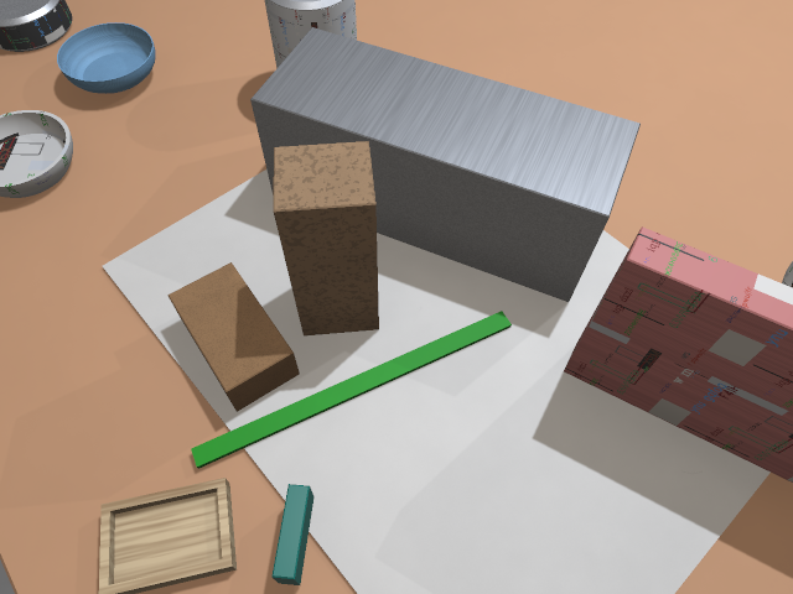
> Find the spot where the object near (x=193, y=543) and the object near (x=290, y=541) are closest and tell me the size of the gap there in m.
0.026
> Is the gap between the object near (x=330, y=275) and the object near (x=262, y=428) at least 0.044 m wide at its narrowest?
No.
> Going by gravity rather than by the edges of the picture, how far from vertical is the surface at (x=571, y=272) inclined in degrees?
0
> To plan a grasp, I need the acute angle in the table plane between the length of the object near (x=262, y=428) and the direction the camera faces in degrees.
62
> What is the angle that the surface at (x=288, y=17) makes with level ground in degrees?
90
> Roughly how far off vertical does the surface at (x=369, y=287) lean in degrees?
0
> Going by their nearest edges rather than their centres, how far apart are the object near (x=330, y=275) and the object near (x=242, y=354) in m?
0.017
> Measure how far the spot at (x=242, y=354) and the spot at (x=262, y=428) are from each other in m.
0.050
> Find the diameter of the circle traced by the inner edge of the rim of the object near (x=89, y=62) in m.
0.084
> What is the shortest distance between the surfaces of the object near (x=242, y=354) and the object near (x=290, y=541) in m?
0.069
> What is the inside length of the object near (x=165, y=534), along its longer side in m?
0.063
